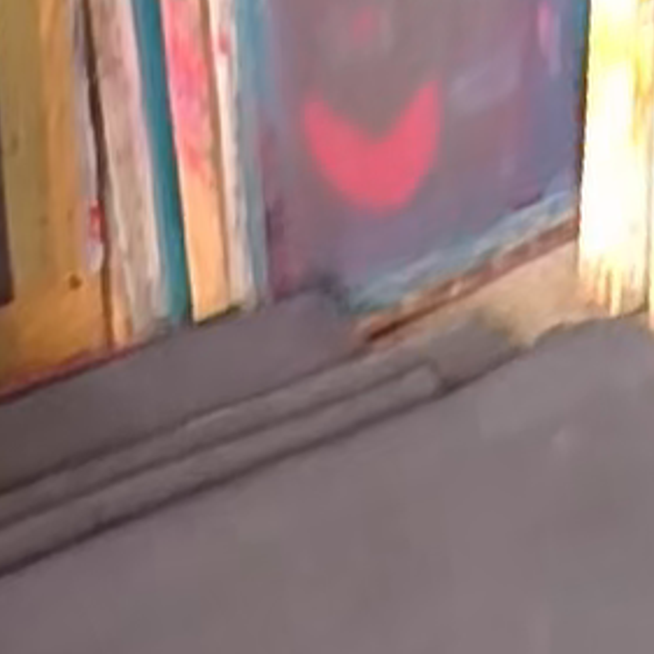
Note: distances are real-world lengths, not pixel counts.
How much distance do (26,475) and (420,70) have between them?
0.387 m

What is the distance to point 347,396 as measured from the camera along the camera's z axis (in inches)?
32.82

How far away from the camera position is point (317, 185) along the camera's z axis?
1011mm

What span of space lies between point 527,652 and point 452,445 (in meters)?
0.114

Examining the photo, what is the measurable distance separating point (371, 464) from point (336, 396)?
63 mm

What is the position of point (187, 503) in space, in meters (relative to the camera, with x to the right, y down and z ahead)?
(-0.062, 0.077, 0.749)

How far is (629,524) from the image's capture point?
0.776m

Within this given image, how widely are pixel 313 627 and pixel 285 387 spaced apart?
0.538 feet

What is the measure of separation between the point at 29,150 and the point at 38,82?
0.123 feet

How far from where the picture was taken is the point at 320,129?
1.003 m

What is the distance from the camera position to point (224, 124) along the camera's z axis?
3.024ft

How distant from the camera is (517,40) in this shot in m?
1.062

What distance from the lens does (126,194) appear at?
0.972 meters

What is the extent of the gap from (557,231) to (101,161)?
34.6 centimetres

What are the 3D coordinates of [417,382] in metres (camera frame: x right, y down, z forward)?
(0.045, 0.027, 0.844)

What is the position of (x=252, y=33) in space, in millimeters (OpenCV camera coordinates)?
(-42, -164, 928)

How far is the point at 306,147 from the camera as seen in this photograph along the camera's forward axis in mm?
996

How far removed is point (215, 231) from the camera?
0.954 m
